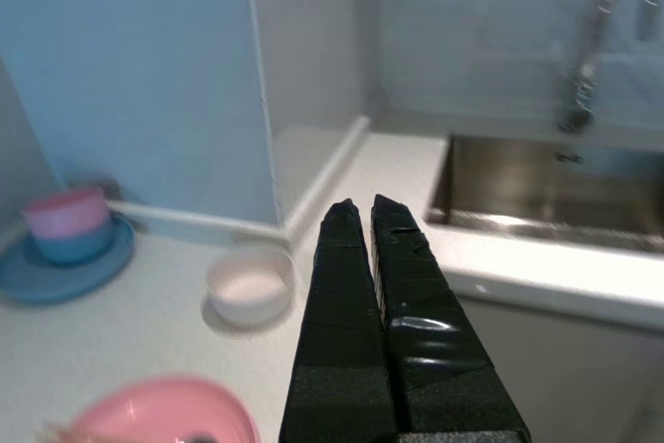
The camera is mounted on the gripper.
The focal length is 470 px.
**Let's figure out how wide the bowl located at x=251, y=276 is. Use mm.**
113 mm

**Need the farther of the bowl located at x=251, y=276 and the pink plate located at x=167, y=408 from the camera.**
The bowl

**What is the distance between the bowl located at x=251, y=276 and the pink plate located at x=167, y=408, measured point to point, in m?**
0.221 m

